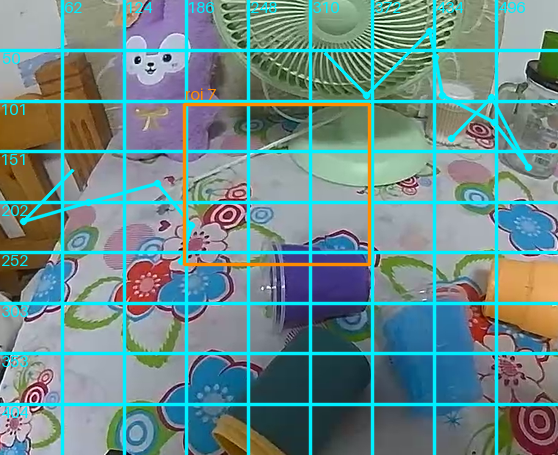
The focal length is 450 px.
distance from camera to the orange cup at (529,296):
31.9 centimeters
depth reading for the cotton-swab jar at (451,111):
53.9 centimeters
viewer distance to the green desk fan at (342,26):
34.8 centimeters
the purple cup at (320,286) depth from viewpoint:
34.2 centimeters
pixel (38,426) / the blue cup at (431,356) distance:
32.5 centimeters
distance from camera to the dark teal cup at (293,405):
26.8 centimeters
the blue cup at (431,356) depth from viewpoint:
28.1 centimeters
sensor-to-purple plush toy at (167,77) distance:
51.4 centimeters
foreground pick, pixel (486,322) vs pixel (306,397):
pixel (306,397)
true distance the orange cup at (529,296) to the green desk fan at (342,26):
26.8 centimeters
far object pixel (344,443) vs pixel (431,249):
pixel (431,249)
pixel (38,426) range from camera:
32.1 centimeters
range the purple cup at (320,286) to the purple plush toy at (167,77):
33.1 centimeters
